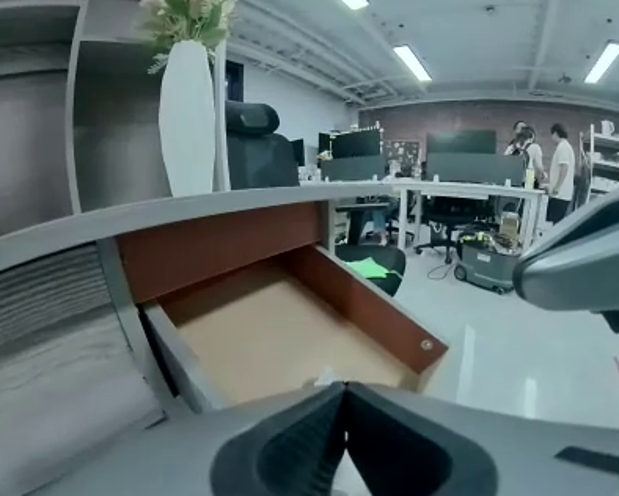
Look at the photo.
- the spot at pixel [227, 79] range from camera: 3.33m
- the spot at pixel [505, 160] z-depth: 1.46m
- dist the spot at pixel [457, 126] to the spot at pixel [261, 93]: 3.65m
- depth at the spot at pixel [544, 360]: 0.74m
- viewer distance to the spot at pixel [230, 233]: 0.19m
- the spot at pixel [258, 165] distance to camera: 0.97m
